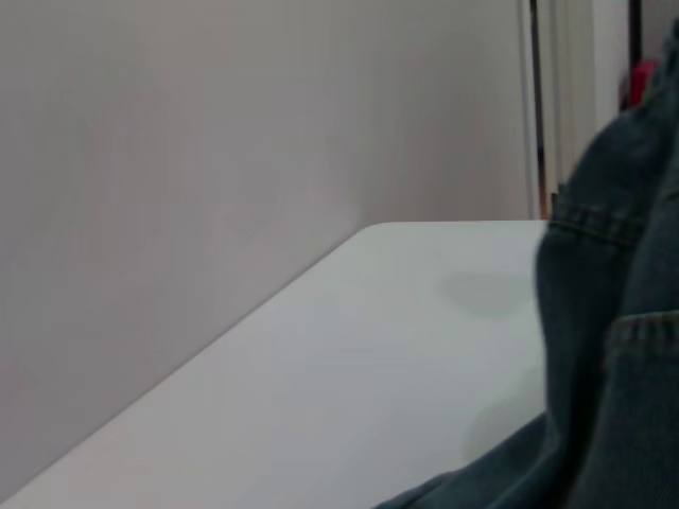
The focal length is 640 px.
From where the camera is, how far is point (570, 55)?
4.863 feet

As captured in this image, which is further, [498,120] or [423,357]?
[498,120]

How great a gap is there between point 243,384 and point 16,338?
0.459 ft

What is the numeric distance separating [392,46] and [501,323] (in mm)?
392

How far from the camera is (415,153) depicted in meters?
0.784

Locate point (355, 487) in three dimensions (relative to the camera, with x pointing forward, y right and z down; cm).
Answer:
(31.5, 1.1, 11.2)

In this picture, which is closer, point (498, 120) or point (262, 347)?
point (262, 347)

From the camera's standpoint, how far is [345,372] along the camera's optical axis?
0.418 metres

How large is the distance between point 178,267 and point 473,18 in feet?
2.121

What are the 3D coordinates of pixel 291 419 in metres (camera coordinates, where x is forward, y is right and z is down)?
(0.380, -0.024, 0.095)

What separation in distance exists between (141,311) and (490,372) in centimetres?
23.0

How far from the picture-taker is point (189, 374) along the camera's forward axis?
0.452 meters

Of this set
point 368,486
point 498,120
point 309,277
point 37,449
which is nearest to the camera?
point 368,486

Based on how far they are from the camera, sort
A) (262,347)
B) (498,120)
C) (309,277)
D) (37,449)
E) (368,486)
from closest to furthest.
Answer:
(368,486) < (37,449) < (262,347) < (309,277) < (498,120)

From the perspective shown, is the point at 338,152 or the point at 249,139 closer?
the point at 249,139

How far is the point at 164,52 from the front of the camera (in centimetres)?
43.1

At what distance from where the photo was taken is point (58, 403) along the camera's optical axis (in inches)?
15.22

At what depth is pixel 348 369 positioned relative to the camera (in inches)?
16.53

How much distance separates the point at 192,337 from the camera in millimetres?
480

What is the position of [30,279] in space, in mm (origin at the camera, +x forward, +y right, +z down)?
(364, -169, 12)

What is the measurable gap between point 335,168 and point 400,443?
1.134ft

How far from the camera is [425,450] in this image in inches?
13.02

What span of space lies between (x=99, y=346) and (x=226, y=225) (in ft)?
0.455
